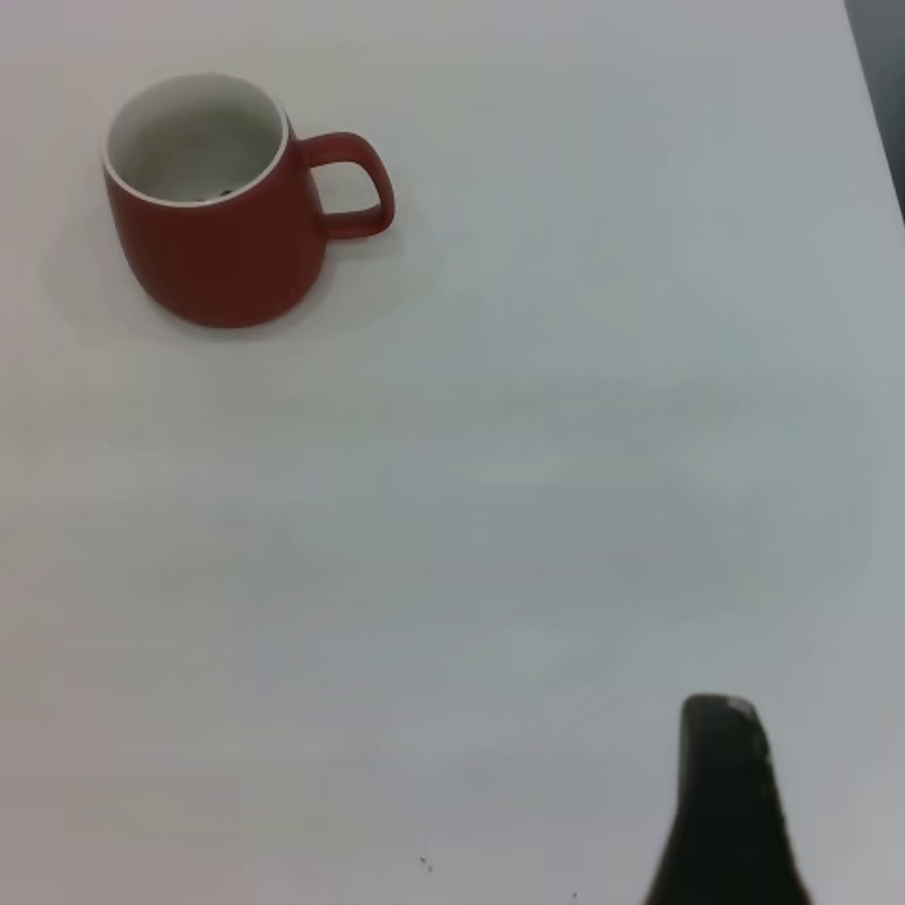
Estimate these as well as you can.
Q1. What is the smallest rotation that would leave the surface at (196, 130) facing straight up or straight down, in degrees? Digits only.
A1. 85

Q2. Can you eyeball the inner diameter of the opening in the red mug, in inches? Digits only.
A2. 3.1

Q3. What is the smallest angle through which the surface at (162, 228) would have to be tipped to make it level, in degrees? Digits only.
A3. 86

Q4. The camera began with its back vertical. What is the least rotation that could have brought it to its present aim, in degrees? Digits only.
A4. 61

